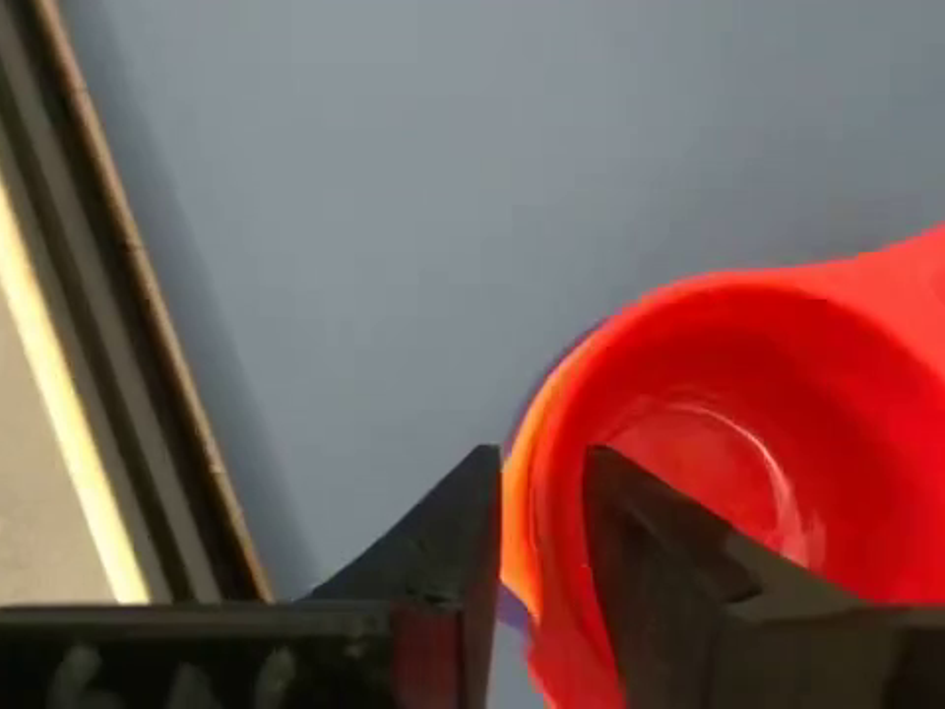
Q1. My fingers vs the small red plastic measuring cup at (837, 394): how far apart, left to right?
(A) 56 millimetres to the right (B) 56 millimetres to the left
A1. (A) 56 millimetres to the right

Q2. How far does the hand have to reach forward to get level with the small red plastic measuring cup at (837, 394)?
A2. 14 millimetres.

